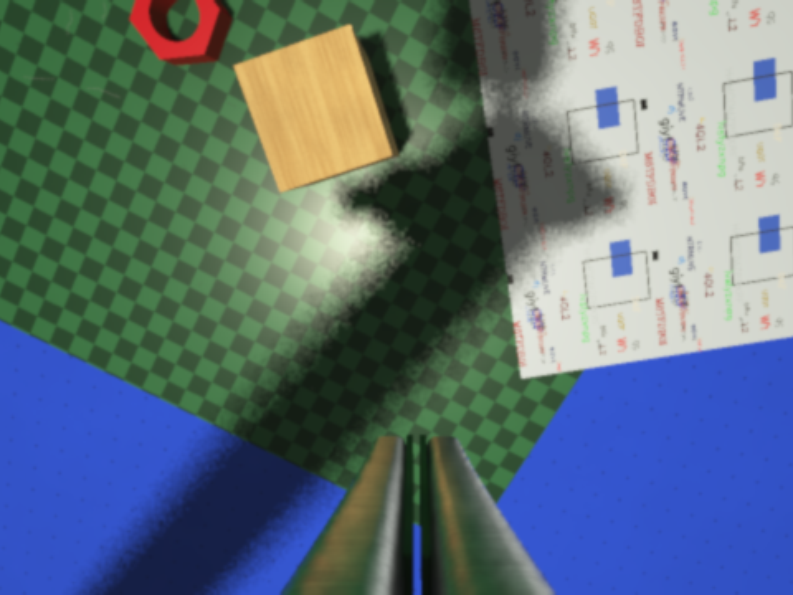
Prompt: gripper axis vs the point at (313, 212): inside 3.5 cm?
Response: No.

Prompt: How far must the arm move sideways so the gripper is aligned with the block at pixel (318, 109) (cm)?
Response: Left: 3.9 cm.

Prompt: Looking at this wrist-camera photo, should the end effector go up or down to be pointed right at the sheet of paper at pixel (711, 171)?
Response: Up.

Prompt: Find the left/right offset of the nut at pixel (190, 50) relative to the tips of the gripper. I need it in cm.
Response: Left: 11.0 cm.

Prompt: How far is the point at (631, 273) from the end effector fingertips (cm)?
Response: ~25.6 cm.

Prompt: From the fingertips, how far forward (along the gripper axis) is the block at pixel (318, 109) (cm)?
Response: ~15.3 cm.

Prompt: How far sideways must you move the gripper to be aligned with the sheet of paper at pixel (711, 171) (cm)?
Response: Right: 16.0 cm.

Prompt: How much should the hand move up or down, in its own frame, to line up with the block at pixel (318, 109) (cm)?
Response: Up: 6.6 cm.

